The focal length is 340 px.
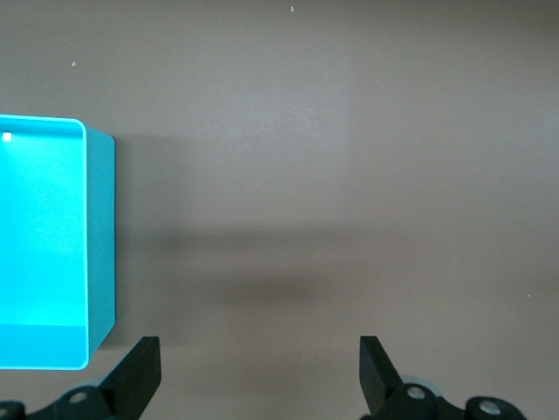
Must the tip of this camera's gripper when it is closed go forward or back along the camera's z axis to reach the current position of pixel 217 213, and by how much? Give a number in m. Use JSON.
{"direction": "forward", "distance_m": 0.358}

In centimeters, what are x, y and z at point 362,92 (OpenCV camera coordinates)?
(11.9, -18.1, 50.4)

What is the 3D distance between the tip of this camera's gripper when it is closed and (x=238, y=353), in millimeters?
435

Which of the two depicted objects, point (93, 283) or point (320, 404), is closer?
point (93, 283)

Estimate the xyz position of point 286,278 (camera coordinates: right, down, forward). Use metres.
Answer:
(0.008, 0.104, 0.543)

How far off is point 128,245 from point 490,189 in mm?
578

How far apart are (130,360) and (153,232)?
42.0cm

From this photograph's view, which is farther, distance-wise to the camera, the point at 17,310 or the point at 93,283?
the point at 17,310

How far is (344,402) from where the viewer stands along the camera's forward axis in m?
0.584

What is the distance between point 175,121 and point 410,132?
353 mm

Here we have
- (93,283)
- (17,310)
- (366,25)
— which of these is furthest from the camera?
(17,310)

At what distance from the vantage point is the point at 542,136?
52.8cm

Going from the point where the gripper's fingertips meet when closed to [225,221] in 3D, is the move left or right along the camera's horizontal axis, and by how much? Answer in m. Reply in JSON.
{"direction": "left", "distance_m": 0.077}

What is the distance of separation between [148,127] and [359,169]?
32.3cm

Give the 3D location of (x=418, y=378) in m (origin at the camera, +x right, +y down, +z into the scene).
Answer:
(0.236, 0.284, 0.579)

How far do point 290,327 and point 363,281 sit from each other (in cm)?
14.2

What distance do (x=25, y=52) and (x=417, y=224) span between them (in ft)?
2.070

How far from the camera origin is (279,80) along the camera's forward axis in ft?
1.626

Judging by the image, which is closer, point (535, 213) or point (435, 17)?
point (435, 17)

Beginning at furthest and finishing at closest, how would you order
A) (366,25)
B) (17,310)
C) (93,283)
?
(17,310) > (366,25) > (93,283)

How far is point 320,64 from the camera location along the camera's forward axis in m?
0.495

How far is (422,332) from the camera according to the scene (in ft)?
1.871

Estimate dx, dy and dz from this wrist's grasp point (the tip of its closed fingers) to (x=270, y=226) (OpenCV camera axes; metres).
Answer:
(-0.008, -0.043, 0.365)

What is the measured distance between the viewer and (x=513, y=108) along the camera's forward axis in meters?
0.519

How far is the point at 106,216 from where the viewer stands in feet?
1.579

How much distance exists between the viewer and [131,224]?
51.7 cm

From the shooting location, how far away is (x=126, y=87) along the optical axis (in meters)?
0.487
